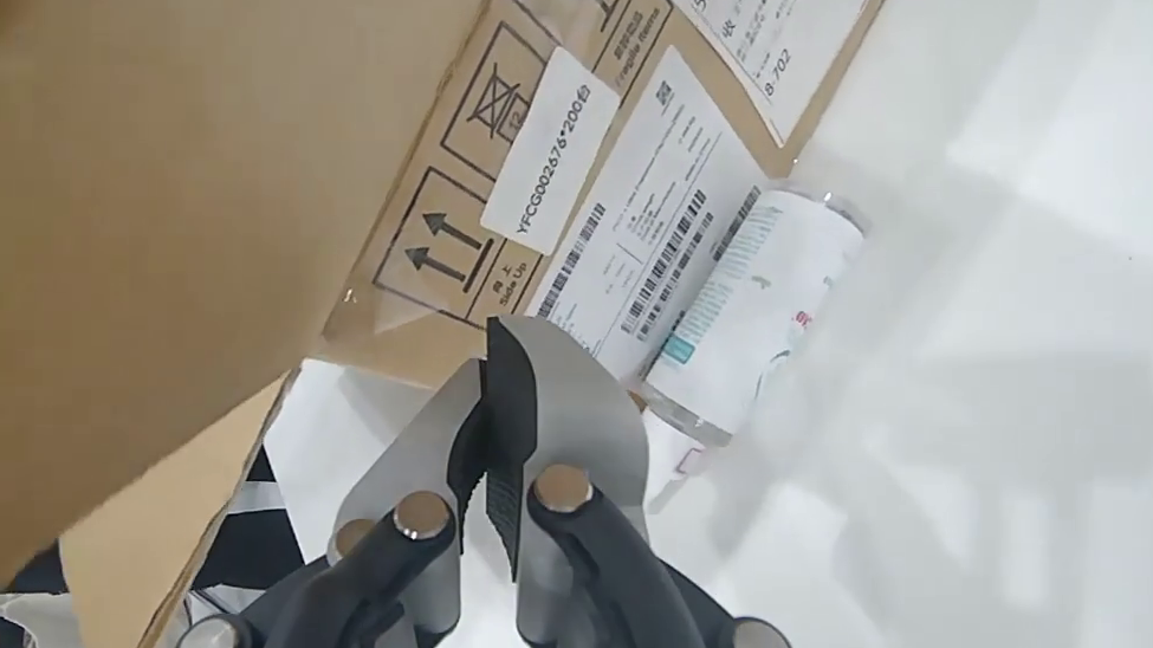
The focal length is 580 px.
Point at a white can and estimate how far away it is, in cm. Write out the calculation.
Position in the image: (796, 240)
Edge pixels: (674, 427), (827, 193)
Size in the image = √((827 - 674)² + (427 - 193)²) = 280 px
Actual size ≈ 10.4 cm
Depth = focal length × actual size / size in the image = 580 × 10.4 / 280 = 21.5 cm
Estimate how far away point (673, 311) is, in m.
0.239
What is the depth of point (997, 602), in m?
0.164
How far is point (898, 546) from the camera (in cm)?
18.5
